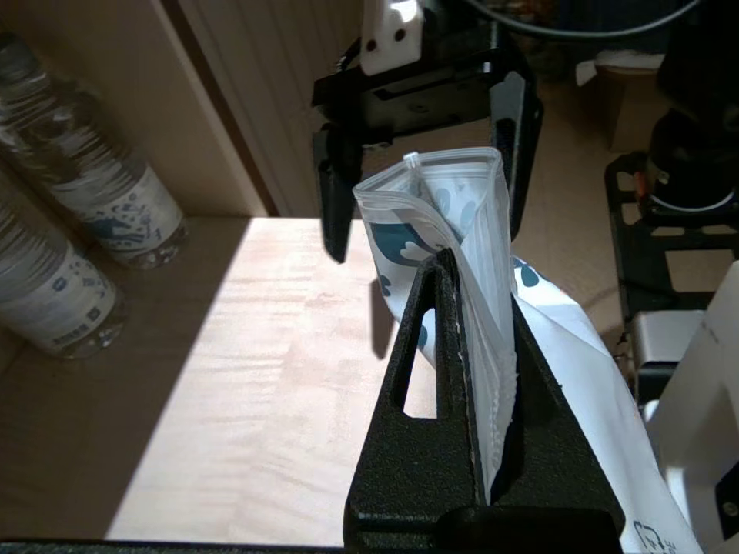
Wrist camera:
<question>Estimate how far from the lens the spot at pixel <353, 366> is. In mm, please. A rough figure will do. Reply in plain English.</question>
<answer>The spot at pixel <353, 366> sits about 364 millimetres away.</answer>
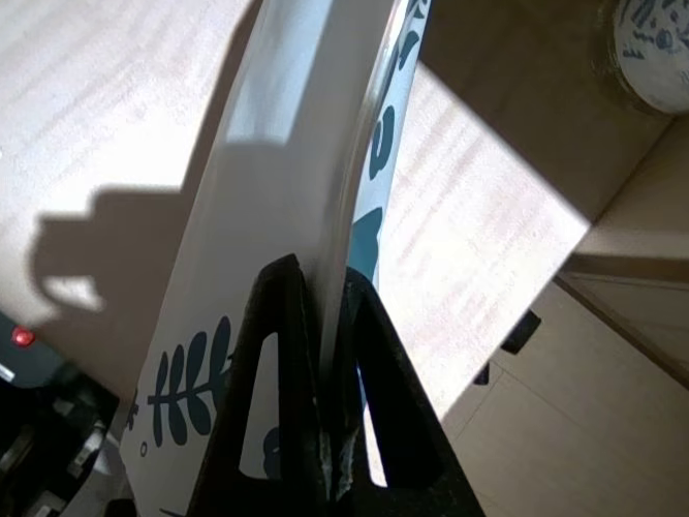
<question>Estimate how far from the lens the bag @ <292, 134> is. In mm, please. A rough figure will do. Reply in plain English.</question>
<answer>The bag @ <292, 134> sits about 141 millimetres away.</answer>
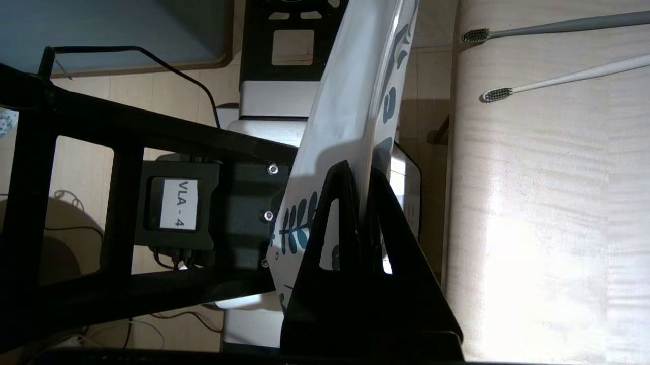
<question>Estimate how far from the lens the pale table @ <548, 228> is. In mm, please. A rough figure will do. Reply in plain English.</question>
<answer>The pale table @ <548, 228> sits about 316 millimetres away.</answer>
